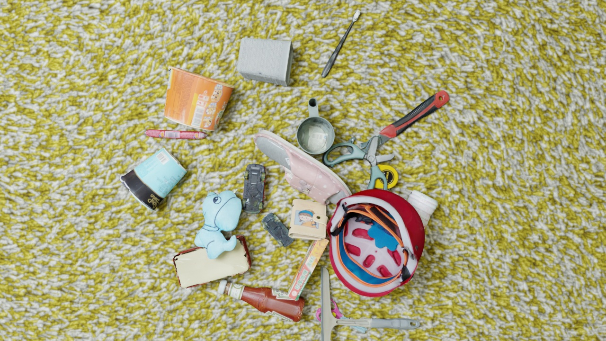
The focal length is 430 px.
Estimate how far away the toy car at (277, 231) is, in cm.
103.4
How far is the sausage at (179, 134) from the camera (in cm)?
103.5
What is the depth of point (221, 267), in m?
0.97
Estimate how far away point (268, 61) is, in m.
0.96
